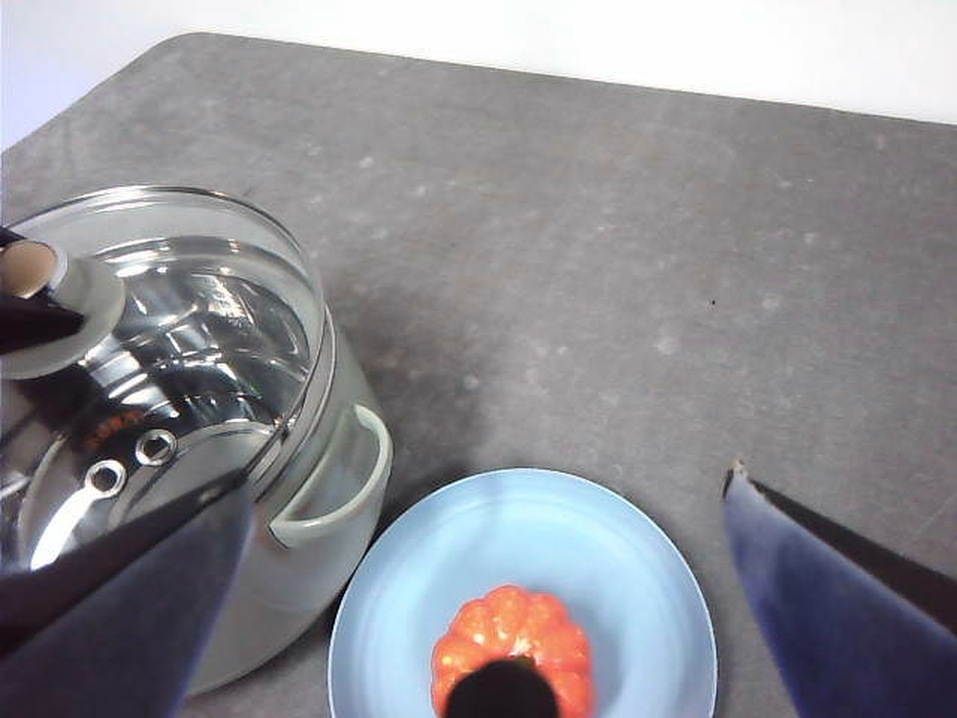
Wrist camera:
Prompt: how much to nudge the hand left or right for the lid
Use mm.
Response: 205 mm left

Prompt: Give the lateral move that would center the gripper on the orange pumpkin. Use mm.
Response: 13 mm right

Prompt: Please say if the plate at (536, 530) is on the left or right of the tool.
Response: right

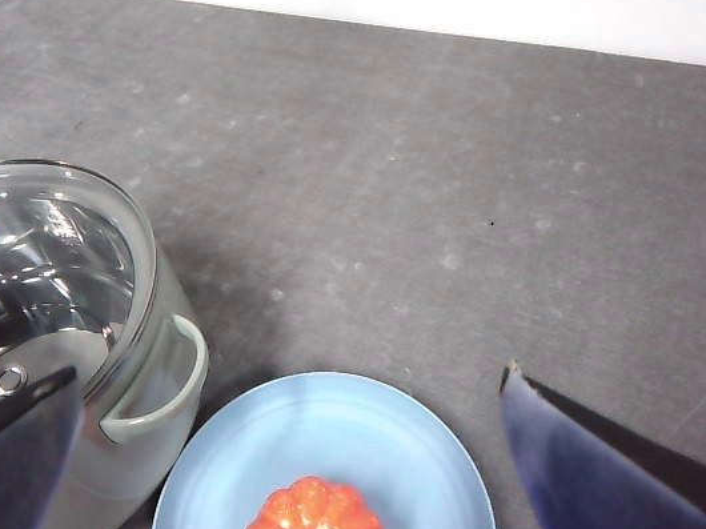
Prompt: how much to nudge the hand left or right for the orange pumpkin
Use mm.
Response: 14 mm right

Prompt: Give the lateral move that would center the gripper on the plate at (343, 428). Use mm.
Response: 35 mm right

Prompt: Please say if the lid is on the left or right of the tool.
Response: left

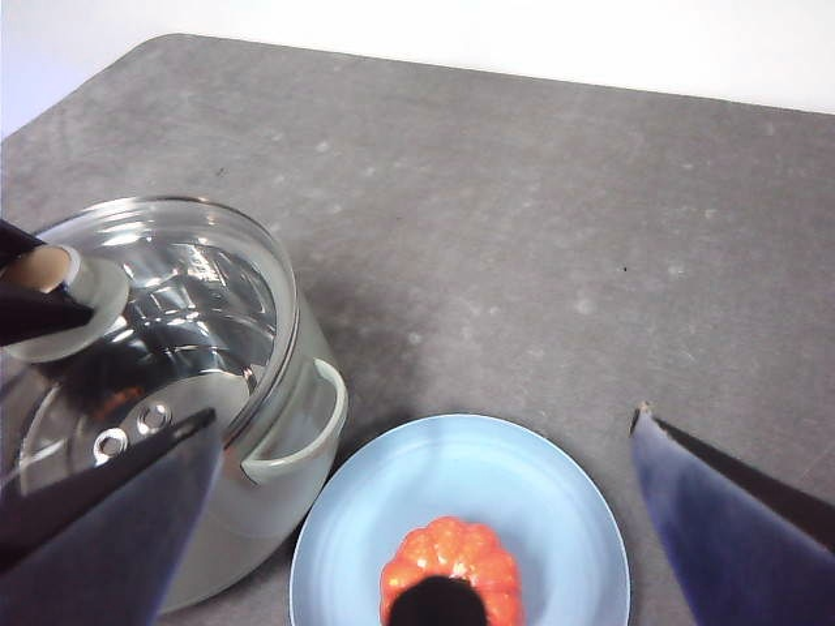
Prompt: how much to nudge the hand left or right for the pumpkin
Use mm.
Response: 14 mm right

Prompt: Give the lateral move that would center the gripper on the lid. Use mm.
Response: 174 mm left

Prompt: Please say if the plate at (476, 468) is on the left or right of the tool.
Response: right

